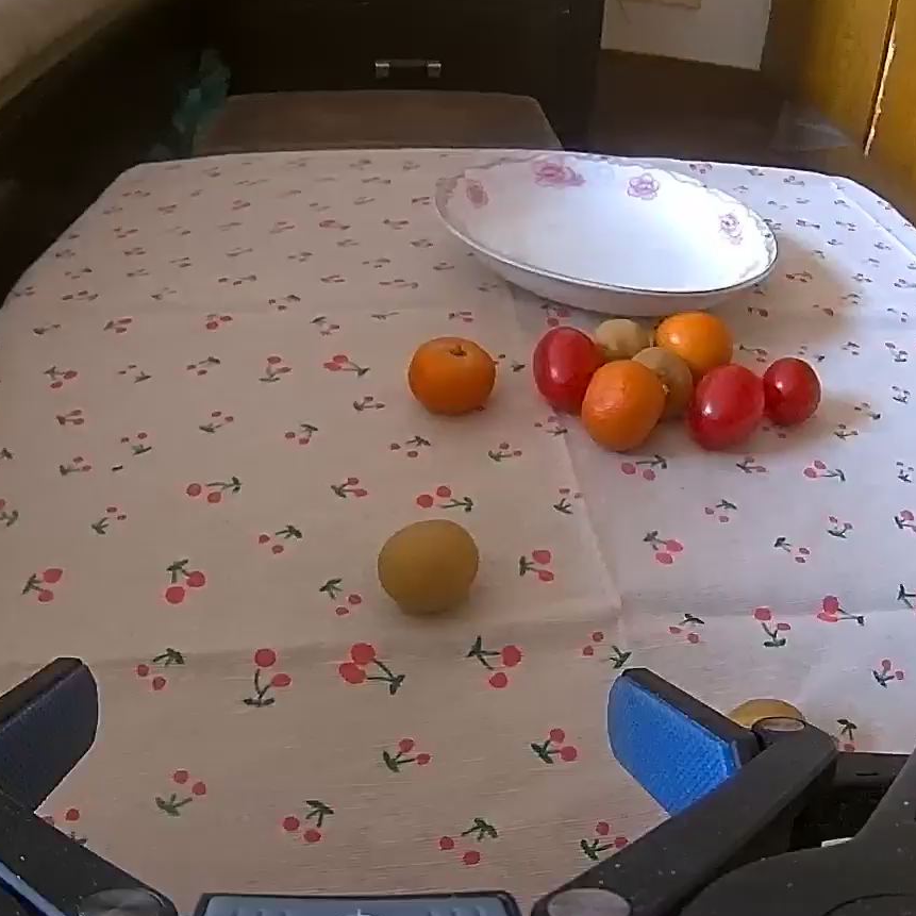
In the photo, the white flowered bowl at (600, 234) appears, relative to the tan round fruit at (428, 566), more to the right.
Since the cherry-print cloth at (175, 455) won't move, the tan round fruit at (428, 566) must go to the left in the image to meet it.
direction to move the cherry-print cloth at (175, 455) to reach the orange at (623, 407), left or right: right
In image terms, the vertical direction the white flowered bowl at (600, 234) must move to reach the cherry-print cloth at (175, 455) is down.
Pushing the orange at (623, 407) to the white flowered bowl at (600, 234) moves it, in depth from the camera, farther
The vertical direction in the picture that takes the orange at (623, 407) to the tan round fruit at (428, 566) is down.
